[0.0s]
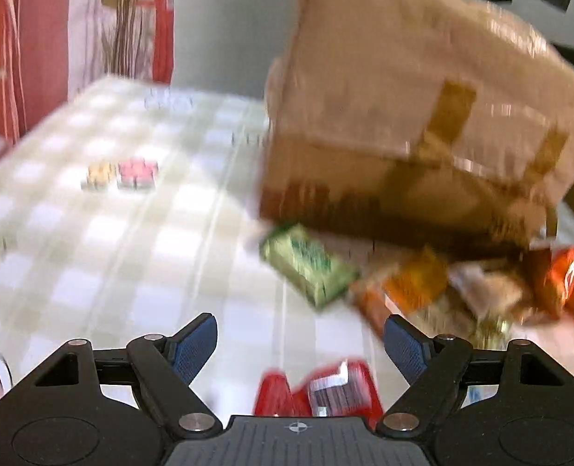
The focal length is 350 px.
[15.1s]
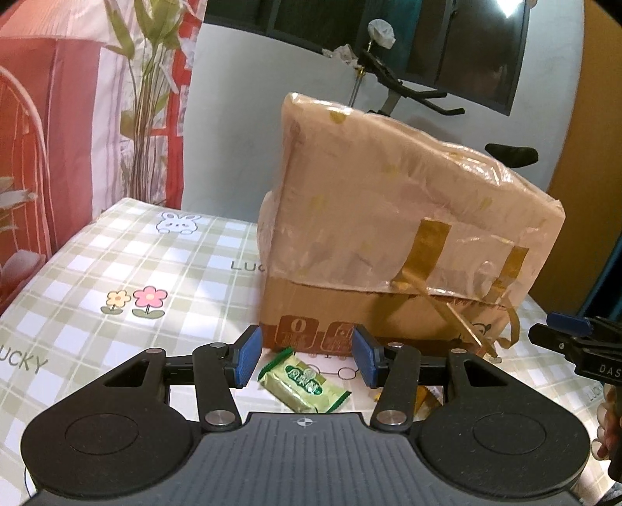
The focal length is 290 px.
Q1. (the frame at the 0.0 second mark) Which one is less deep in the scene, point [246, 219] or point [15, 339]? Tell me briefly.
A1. Should be point [15, 339].

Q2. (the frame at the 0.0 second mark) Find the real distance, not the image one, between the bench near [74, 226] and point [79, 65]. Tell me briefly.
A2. About 36.4 cm, straight-line.

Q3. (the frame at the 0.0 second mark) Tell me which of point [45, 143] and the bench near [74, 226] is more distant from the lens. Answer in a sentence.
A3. I think point [45, 143].

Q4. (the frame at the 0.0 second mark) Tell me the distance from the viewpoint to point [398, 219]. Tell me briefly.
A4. Somewhere near 28.8 cm.

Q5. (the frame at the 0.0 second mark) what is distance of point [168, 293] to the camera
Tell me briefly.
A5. 23.0 cm or so.

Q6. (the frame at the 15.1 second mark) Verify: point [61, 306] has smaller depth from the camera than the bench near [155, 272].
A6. Yes.

